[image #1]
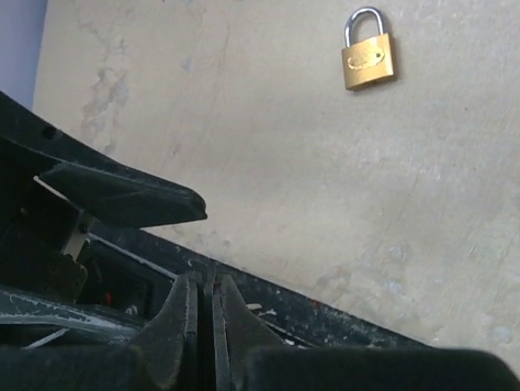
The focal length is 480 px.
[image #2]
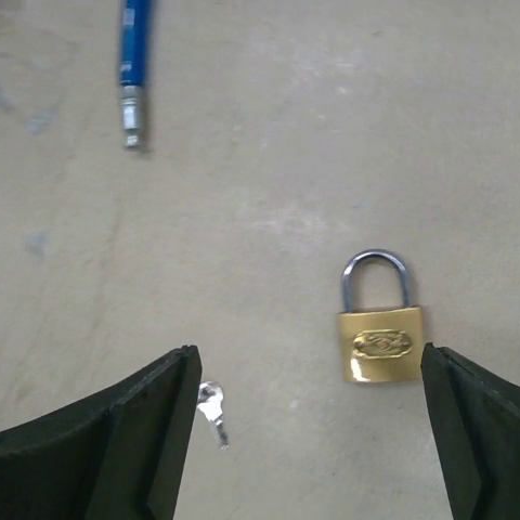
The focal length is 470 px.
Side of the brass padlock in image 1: right.
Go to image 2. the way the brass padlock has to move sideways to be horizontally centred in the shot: left.
